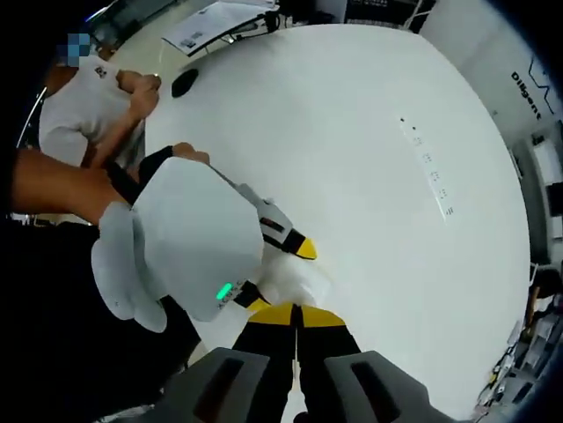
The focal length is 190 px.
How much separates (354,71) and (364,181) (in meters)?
0.31

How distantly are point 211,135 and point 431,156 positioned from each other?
492 millimetres

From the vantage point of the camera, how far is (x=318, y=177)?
32.3 cm

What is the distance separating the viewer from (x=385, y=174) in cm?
31.9

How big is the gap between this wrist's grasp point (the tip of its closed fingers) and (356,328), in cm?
25.4

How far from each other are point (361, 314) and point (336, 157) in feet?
0.97

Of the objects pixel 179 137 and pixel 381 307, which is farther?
pixel 179 137

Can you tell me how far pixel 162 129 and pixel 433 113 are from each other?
28.19 inches

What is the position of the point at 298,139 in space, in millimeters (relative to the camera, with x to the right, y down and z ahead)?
(17, -149, 331)

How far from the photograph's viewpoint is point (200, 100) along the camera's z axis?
35.1 cm

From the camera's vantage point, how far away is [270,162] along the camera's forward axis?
0.33 meters

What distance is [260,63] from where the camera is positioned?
14.08 inches

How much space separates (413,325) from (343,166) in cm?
36.8

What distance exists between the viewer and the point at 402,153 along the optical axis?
1.056ft

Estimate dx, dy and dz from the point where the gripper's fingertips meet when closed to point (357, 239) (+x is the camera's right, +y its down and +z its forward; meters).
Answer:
(0.107, -0.019, 0.182)

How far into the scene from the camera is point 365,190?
31.7 cm

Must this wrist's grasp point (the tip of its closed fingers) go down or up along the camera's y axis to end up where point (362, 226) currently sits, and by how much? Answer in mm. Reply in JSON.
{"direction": "up", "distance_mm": 42}

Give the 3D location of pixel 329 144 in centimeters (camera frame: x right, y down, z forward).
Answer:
(7.5, -14.1, 32.8)

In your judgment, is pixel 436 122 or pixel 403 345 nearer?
pixel 403 345

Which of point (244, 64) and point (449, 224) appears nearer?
point (449, 224)

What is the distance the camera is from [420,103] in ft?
1.10

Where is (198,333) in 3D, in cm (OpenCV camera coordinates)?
(-19.1, 24.1, 30.0)

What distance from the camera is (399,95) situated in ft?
1.11

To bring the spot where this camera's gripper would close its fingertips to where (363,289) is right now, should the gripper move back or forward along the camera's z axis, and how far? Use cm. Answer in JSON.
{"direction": "forward", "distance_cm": 17.3}

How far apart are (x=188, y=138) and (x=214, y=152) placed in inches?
3.32
